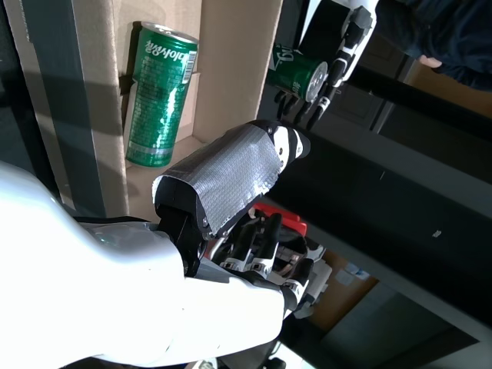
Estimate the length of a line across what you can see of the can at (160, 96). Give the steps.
Physical size: about 4.4 cm
Opposite edges: (135, 91), (184, 102)
Size in pixels = sqrt((184 - 135)^2 + (102 - 91)^2) = 50 px
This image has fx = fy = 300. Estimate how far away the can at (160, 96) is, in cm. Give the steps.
Depth = focal length * physical size / size in pixels = 300 * 4.4 / 50 = 26.4 cm
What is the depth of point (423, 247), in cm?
263.5
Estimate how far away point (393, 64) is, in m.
2.057
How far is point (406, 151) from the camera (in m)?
2.219
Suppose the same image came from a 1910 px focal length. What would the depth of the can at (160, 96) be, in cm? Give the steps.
Depth = focal length * physical size / size in pixels = 1910 * 4.4 / 50 = 168.1 cm
